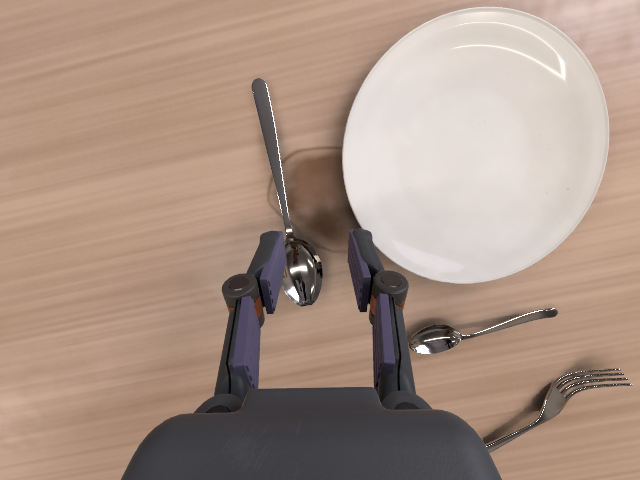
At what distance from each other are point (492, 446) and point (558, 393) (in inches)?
3.22

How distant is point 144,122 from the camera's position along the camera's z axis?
0.629ft

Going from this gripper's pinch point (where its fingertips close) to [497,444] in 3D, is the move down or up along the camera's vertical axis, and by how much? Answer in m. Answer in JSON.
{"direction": "down", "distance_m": 0.188}

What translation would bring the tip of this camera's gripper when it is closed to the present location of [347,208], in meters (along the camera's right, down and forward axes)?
(0.026, -0.039, 0.065)

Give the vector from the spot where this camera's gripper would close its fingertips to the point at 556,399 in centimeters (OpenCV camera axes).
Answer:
(22.9, 14.2, 8.7)

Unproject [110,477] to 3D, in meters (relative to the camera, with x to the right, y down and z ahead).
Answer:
(-0.221, 0.251, 0.245)

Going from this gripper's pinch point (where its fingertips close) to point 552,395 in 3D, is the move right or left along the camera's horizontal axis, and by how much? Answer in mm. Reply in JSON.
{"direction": "right", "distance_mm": 224}

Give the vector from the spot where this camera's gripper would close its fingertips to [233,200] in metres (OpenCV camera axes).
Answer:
(-0.073, -0.046, 0.065)

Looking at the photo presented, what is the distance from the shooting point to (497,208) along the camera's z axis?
194mm

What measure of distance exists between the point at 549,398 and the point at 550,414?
0.048 feet

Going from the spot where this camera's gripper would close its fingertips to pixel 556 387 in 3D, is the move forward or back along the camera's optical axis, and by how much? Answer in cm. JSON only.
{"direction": "forward", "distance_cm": 8.9}

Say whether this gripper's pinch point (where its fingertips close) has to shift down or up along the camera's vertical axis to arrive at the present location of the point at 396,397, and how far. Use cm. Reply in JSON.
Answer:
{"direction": "down", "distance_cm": 3.0}

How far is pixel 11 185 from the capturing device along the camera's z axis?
20.0 cm

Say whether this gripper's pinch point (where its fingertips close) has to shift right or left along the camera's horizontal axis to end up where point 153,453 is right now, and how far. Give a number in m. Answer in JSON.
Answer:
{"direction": "left", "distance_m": 0.029}

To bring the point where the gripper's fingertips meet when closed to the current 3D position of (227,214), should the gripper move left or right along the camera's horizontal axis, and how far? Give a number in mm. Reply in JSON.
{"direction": "left", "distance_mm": 79}

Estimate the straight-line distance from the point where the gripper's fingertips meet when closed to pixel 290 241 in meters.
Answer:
0.064

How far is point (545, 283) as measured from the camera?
211 mm

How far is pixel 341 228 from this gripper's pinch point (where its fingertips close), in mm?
74

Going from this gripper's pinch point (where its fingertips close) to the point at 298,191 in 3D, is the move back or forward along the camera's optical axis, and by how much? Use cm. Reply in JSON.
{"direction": "forward", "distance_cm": 6.4}

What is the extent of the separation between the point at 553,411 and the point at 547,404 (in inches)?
0.40
